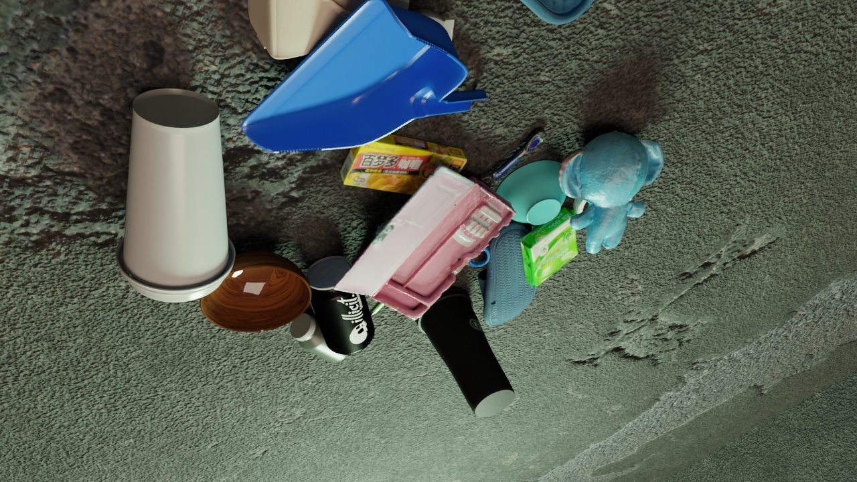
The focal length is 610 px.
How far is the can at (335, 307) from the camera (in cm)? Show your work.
Opposite edges: (318, 259), (358, 351)
Real span across the view ≈ 15.2 cm
Apparent span = √((358 - 318)² + (351 - 259)²) = 100 px
Distance from the camera = focal length · real span / apparent span = 610 · 15.2 / 100 = 92.7 cm
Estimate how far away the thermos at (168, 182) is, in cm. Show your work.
Opposite edges: (193, 92), (171, 302)
Real span across the view ≈ 23.6 cm
Apparent span = √((193 - 171)² + (302 - 92)²) = 211 px
Distance from the camera = focal length · real span / apparent span = 610 · 23.6 / 211 = 68.2 cm
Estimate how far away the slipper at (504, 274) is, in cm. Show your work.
Opposite edges: (501, 230), (511, 319)
Real span across the view ≈ 15.1 cm
Apparent span = √((511 - 501)² + (319 - 230)²) = 90 px
Distance from the camera = focal length · real span / apparent span = 610 · 15.1 / 90 = 102.3 cm
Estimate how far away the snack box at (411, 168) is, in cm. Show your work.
Opposite edges: (347, 153), (460, 170)
Real span across the view ≈ 14.9 cm
Apparent span = √((460 - 347)² + (170 - 153)²) = 114 px
Distance from the camera = focal length · real span / apparent span = 610 · 14.9 / 114 = 79.7 cm
